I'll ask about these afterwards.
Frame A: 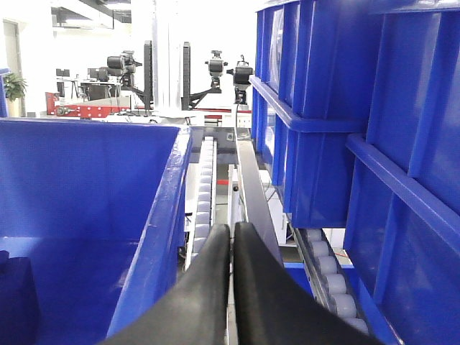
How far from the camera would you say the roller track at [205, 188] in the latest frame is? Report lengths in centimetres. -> 68.4 cm.
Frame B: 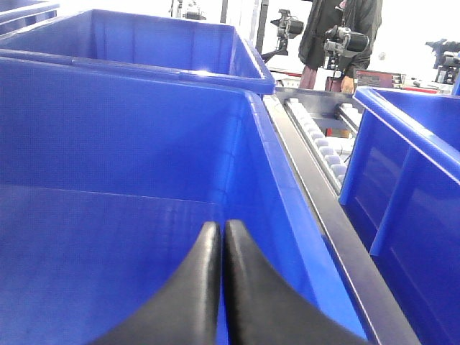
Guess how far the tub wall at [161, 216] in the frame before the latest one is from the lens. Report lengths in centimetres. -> 25.7 cm.
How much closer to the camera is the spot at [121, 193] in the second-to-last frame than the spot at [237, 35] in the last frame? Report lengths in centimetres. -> 29.0 cm.
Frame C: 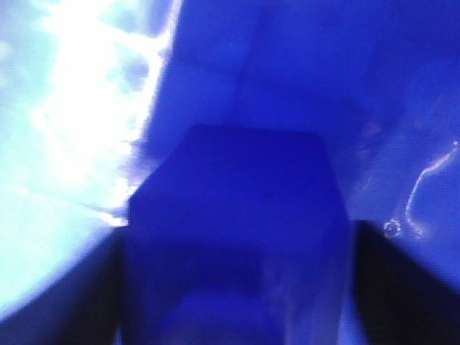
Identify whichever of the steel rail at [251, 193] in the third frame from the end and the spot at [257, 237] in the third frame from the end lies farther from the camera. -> The steel rail at [251, 193] in the third frame from the end.
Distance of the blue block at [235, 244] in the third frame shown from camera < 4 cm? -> No.
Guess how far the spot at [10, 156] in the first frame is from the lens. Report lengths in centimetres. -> 45.5 cm.
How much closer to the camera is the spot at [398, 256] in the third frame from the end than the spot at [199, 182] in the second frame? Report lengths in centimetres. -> 8.3 cm.
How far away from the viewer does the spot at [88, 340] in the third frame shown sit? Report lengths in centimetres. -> 8.6 cm.
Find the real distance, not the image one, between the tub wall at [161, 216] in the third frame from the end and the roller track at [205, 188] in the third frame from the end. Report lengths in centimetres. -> 42.8 cm.
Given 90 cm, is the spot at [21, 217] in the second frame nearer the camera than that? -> Yes.
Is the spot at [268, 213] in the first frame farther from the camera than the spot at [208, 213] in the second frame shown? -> Yes.
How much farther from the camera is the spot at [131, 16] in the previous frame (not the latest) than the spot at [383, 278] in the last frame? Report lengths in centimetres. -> 73.6 cm.
